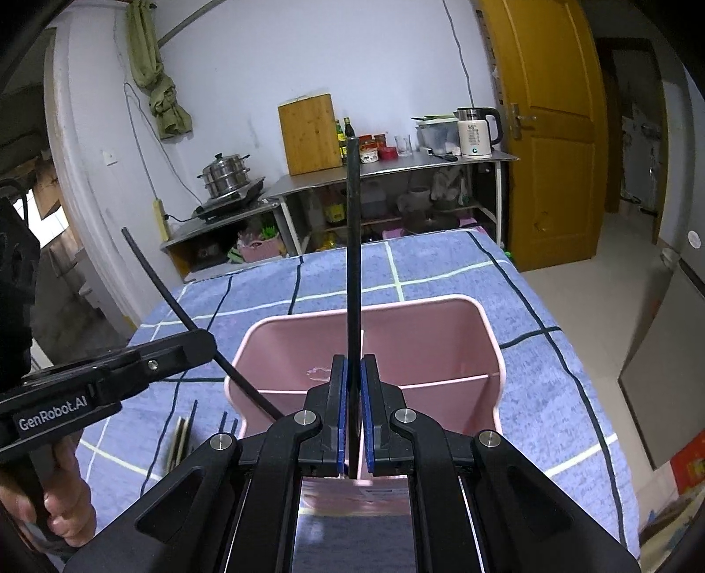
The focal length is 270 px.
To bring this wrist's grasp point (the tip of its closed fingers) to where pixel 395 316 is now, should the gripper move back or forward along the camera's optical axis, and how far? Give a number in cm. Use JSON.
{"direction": "forward", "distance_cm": 3.4}

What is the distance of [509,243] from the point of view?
4.271ft

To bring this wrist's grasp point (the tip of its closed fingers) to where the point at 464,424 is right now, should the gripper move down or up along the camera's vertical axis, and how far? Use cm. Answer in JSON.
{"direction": "down", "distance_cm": 4.7}

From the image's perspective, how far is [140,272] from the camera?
104.6 centimetres

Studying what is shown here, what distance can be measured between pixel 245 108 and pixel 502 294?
5.304 feet

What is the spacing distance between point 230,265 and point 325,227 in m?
0.56

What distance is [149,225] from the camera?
108.8cm

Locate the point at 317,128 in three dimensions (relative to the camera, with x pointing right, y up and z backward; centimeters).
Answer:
(-17.3, 90.4, -124.6)

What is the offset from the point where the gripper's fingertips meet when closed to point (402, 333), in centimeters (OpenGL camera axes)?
(3.2, 1.3, -4.0)

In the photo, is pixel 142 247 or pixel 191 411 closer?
pixel 191 411

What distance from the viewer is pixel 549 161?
993mm

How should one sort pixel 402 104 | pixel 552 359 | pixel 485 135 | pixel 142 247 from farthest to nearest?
pixel 402 104 > pixel 142 247 > pixel 485 135 > pixel 552 359

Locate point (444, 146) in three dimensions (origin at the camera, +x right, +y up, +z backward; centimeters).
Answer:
(46.9, 74.8, -114.0)

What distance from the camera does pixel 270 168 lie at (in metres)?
1.43

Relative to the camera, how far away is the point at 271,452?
6.0 centimetres

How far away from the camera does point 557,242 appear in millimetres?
1265

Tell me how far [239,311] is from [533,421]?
1.482 feet

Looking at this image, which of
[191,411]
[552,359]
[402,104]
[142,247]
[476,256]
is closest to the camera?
[552,359]

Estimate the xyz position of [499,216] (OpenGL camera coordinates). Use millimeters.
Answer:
(724, 391, -1134)

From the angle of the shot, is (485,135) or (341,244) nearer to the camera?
(485,135)

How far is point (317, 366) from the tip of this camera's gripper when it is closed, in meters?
0.07

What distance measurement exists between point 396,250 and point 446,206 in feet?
3.45

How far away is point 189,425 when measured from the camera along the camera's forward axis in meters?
0.27

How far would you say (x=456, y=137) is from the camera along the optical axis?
1.09 metres

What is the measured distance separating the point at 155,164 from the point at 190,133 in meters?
0.32

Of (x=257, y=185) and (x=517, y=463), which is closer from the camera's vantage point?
(x=517, y=463)

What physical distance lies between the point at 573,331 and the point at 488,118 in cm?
105.4
